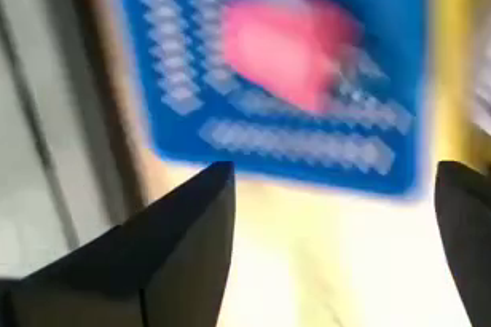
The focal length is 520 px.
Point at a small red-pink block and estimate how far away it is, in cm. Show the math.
Location: (289, 43)
Edges: (225, 5), (342, 71)
Apparent size = √((342 - 225)² + (71 - 5)²) = 134 px
Real size ≈ 5.2 cm
Distance from the camera = focal length × real size / apparent size = 520 × 5.2 / 134 = 20.2 cm
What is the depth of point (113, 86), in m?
0.291
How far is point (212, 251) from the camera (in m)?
0.088
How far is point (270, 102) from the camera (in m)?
0.221
